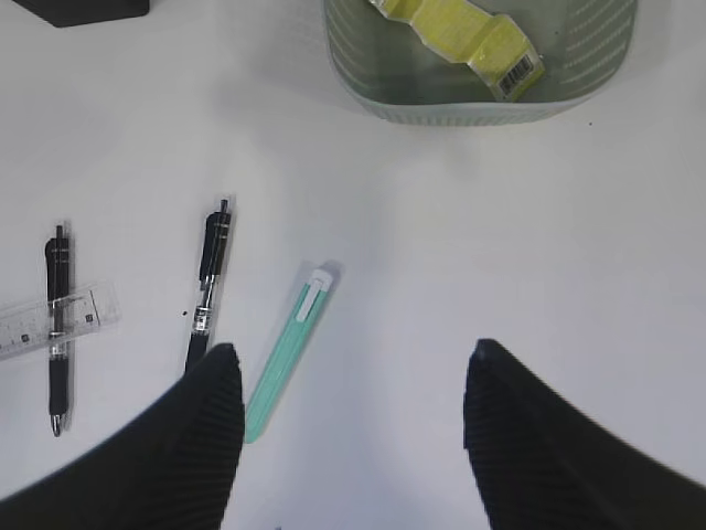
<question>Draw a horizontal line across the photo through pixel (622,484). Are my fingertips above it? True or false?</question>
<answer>True</answer>
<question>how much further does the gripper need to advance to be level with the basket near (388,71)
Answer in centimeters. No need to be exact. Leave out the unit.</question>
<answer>27</answer>
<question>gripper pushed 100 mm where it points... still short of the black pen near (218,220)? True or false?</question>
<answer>True</answer>
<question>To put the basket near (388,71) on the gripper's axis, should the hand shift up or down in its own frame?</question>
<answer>up</answer>
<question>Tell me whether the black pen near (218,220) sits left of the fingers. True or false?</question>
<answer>True</answer>
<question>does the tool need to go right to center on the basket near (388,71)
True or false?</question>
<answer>True</answer>
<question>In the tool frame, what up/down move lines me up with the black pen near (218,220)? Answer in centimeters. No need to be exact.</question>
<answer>6 down</answer>
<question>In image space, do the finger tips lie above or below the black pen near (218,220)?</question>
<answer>Below</answer>
